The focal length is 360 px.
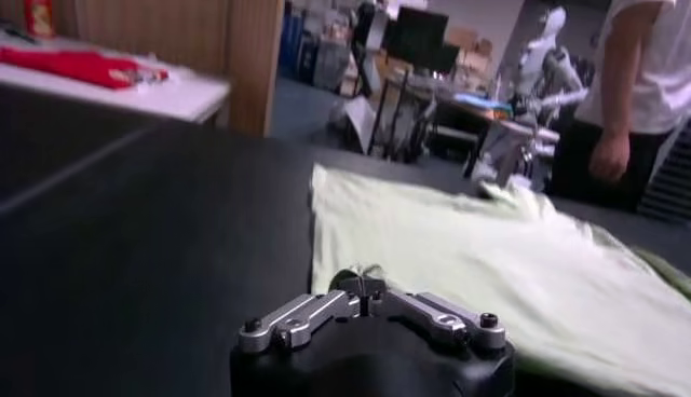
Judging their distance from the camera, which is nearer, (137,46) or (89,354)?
(89,354)

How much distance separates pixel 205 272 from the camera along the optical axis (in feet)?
1.034

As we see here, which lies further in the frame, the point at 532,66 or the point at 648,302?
the point at 532,66

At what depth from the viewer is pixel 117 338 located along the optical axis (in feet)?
0.777

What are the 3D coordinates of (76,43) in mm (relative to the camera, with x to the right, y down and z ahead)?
(-832, -480, 1081)

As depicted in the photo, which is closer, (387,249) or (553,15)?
(387,249)

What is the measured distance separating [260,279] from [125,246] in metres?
0.127

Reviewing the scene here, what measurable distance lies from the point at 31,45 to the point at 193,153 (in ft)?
2.459

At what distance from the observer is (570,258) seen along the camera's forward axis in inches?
20.28

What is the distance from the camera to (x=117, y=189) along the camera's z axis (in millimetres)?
405

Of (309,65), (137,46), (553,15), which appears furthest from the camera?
(309,65)

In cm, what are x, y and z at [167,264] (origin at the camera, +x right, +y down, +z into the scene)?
(-15.8, 5.7, 31.3)

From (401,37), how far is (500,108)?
780 millimetres

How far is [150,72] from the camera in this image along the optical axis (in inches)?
33.97

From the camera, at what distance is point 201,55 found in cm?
136.3

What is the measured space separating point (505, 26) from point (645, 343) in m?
7.621

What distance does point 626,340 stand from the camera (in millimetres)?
370

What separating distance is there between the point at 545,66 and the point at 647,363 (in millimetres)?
2613

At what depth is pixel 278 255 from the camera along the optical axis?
1.196 feet

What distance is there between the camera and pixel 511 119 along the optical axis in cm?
184.2

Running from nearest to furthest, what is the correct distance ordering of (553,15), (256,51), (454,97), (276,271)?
(276,271) → (256,51) → (454,97) → (553,15)

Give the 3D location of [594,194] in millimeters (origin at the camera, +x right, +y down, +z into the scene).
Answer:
(759, -16, 1077)

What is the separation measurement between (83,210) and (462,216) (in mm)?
498
